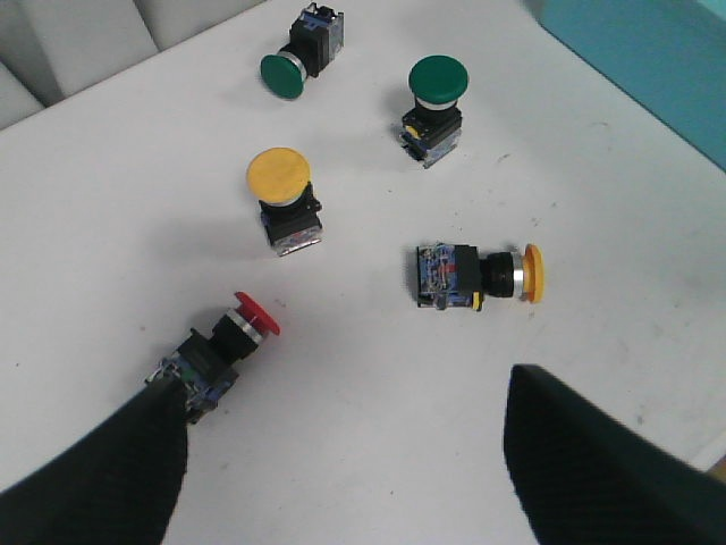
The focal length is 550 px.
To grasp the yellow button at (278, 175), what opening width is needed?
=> Approximately 0.037 m.
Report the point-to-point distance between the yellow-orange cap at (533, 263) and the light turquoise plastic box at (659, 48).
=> Roughly 0.183 m in a straight line.
